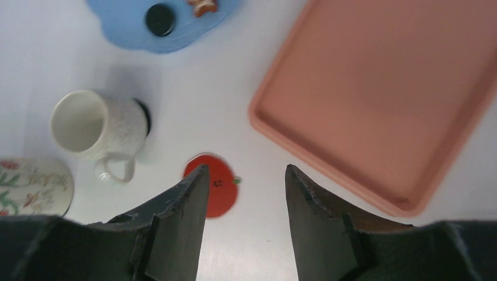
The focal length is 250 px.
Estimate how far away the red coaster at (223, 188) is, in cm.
33.9
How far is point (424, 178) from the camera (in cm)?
28.1
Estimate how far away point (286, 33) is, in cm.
34.4
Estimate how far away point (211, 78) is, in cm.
35.8
